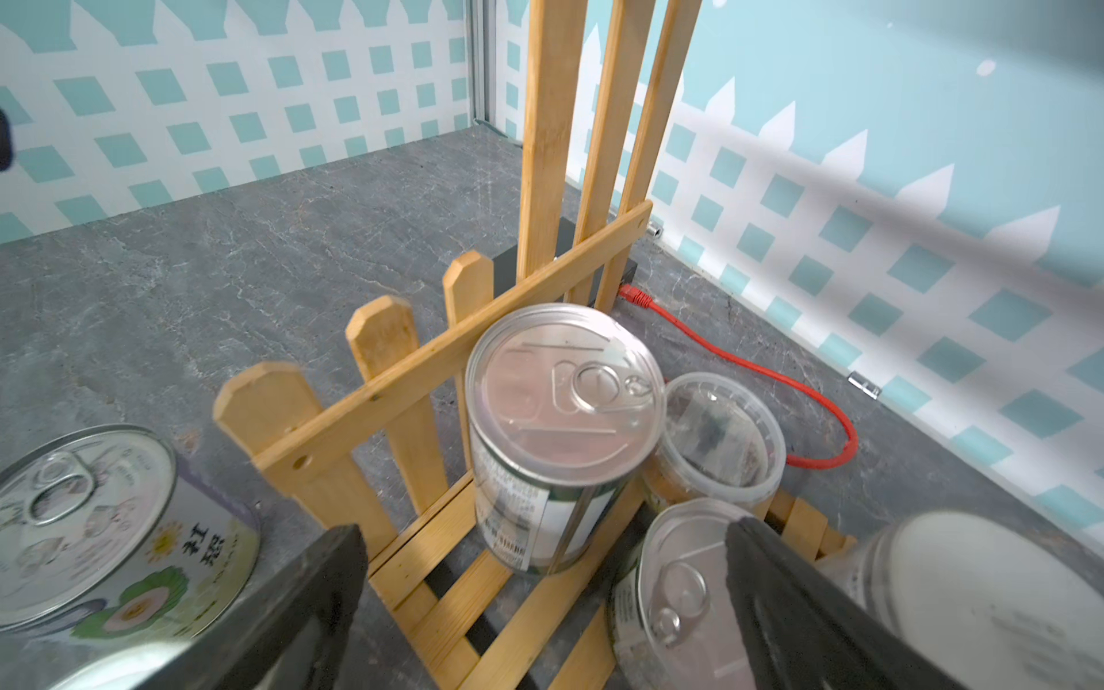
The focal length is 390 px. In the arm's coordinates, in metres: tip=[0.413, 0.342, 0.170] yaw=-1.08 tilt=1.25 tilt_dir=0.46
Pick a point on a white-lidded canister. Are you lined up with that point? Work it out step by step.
White-lidded canister: pixel (983, 602)
Spot straight below the gripper: (516, 650)
Gap right in the image ≈ 0.152 m
Gap up in the image ≈ 0.003 m
Image right, in the arm's axes = (cos(yaw), sin(yaw)) = (cos(-1.08), sin(-1.08)) = (0.471, -0.882)
Image up, in the arm's axes = (-sin(yaw), cos(yaw)) = (0.882, 0.471)
Move = gap right × image right + gap up × image up = 0.152 × (0.471, -0.882) + 0.003 × (0.882, 0.471) = (0.074, -0.133) m
Target = tip + move = (0.413, 0.342) + (0.074, -0.133) = (0.487, 0.209) m
Length of the move = √(0.074² + (-0.133)²) = 0.152 m
Lined up (within 0.02 m)? 0.152 ≥ 0.02, so no
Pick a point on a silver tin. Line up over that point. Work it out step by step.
Silver tin: pixel (676, 638)
Spot straight below the gripper: (516, 650)
Gap right in the image ≈ 0.060 m
Gap up in the image ≈ -0.003 m
Image right, in the arm's axes = (cos(yaw), sin(yaw)) = (cos(-1.08), sin(-1.08)) = (0.471, -0.882)
Image up, in the arm's axes = (-sin(yaw), cos(yaw)) = (0.882, 0.471)
Move = gap right × image right + gap up × image up = 0.060 × (0.471, -0.882) + (-0.003) × (0.882, 0.471) = (0.026, -0.054) m
Target = tip + move = (0.413, 0.342) + (0.026, -0.054) = (0.439, 0.288) m
Length of the move = √(0.026² + (-0.054)²) = 0.060 m
Lined up already (within 0.02 m)? 0.060 ≥ 0.02, so no
